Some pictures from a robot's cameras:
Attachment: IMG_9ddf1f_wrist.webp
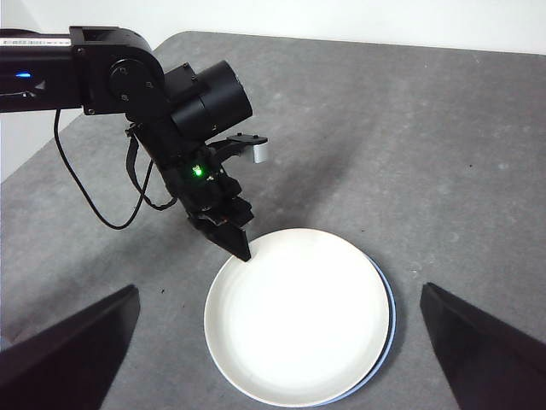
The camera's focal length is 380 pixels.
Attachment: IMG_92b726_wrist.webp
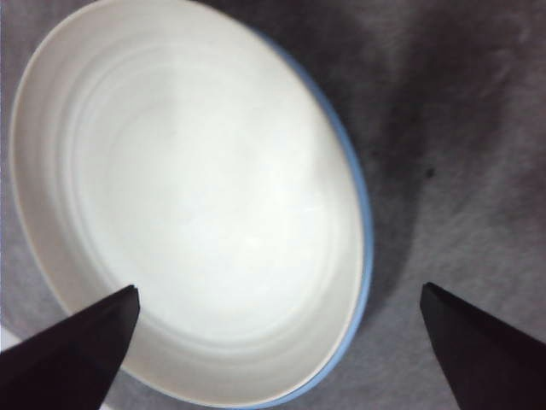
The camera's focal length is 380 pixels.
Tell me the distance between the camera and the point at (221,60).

Approximately 17.4 cm

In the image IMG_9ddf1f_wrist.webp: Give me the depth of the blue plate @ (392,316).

Approximately 43.0 cm

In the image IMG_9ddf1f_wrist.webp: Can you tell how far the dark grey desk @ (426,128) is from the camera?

Approximately 60.0 cm

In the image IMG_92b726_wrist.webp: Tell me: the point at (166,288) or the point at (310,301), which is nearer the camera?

The point at (310,301)

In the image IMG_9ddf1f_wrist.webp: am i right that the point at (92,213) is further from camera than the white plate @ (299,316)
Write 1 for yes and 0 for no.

1

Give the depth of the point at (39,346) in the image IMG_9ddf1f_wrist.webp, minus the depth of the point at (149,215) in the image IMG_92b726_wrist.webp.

-14.3 cm

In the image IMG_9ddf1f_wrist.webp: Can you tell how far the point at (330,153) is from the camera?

Approximately 61.1 cm

